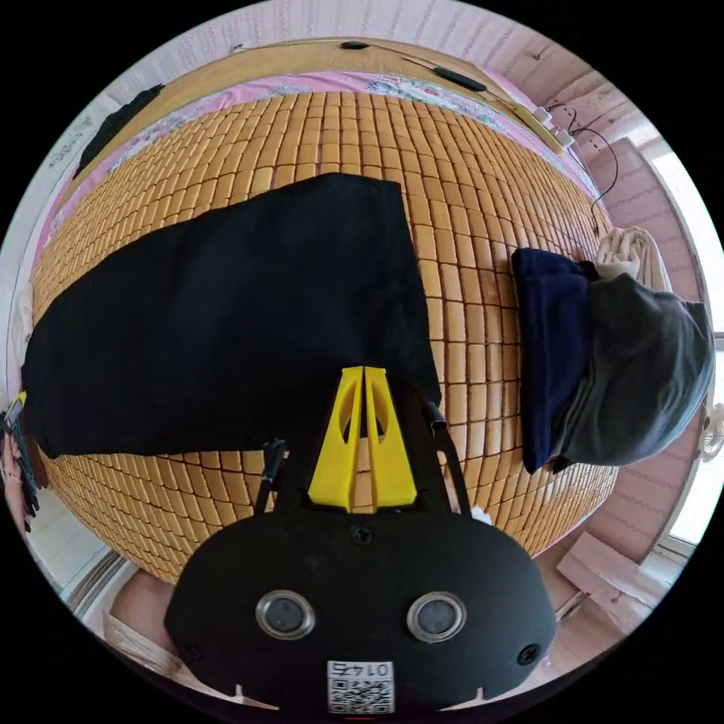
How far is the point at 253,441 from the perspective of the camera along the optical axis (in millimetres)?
167

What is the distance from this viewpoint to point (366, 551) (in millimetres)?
40

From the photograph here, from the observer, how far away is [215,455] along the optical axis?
0.173m
